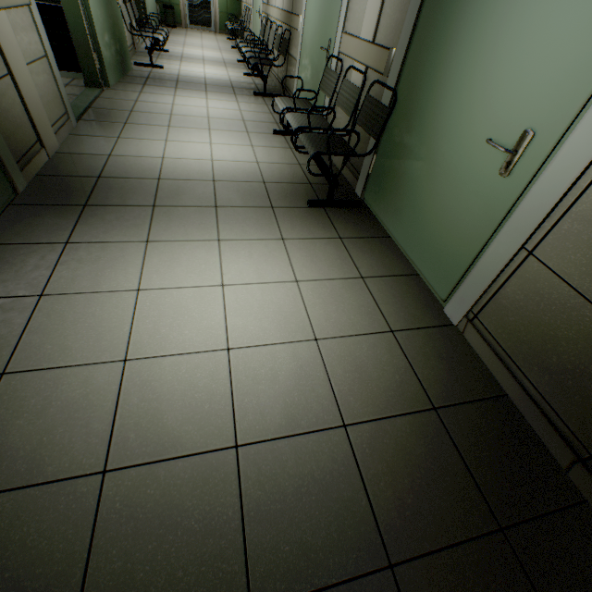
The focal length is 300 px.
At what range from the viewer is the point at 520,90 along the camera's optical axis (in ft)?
4.81

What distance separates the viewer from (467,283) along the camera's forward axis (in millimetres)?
1839

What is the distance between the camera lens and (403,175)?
2391 mm

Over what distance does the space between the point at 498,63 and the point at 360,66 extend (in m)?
1.76

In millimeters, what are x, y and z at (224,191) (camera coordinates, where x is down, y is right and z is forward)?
(-985, -678, 2801)

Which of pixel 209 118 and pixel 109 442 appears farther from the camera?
pixel 209 118

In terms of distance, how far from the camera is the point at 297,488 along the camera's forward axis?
3.90ft

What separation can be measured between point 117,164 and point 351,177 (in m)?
2.39

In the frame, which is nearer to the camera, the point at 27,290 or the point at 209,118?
the point at 27,290

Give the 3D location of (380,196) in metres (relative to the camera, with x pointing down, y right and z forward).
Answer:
(-0.92, 0.78, 2.74)

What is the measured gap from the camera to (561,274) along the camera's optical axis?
1.36 meters

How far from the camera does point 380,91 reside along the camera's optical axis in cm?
266

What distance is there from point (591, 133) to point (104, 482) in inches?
92.5

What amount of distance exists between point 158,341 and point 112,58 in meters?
5.37

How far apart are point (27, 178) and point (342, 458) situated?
3.15 metres

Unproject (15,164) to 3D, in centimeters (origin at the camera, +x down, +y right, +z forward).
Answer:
(-102, -217, 229)

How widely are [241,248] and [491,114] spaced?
1723 millimetres

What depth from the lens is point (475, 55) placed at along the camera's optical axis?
1689mm

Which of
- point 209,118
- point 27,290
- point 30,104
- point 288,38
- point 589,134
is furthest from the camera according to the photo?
point 288,38

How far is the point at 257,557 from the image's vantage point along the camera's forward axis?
3.37 feet

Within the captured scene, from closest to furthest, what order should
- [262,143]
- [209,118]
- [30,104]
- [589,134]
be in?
1. [589,134]
2. [30,104]
3. [262,143]
4. [209,118]

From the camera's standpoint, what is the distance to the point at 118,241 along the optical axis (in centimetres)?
209

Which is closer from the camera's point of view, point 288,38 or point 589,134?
point 589,134
